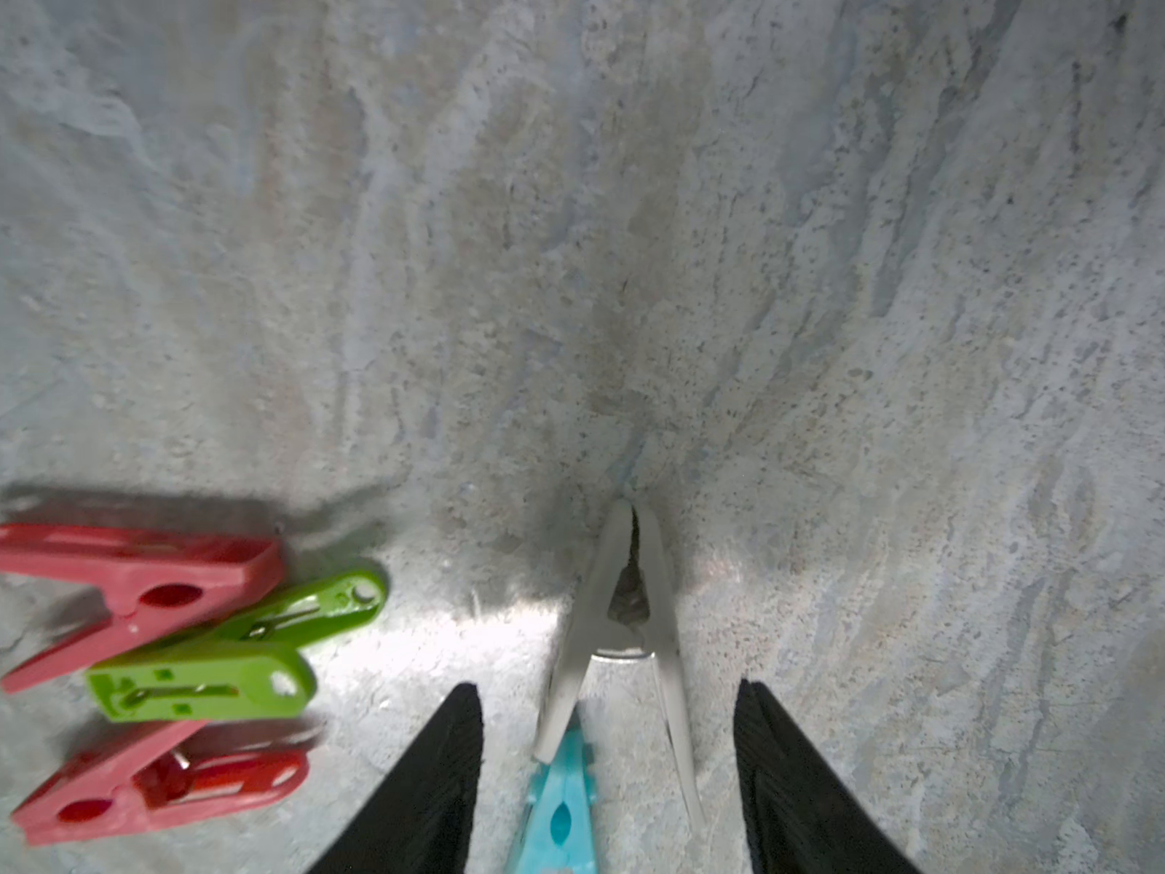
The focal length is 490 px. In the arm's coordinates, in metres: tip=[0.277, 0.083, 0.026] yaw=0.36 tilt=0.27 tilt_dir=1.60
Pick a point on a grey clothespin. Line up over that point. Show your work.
Grey clothespin: pixel (598, 608)
Spot straight below the gripper: (588, 644)
Offset right in the picture ≈ 0.002 m
Offset up in the picture ≈ 0.009 m
Picture right, in the arm's axes = (cos(yaw), sin(yaw)) = (cos(0.36), sin(0.36)) = (0.936, 0.352)
Picture up, in the arm's axes = (-sin(yaw), cos(yaw)) = (-0.352, 0.936)
Move = offset right × picture right + offset up × picture up = 0.002 × (0.936, 0.352) + 0.009 × (-0.352, 0.936) = (-0.001, 0.009) m
Target = tip + move = (0.277, 0.083) + (-0.001, 0.009) = (0.276, 0.092) m
Distance to move = √((-0.001)² + 0.009²) = 0.009 m
Lined up to begin with (within 0.02 m)? 0.009 < 0.02, so yes
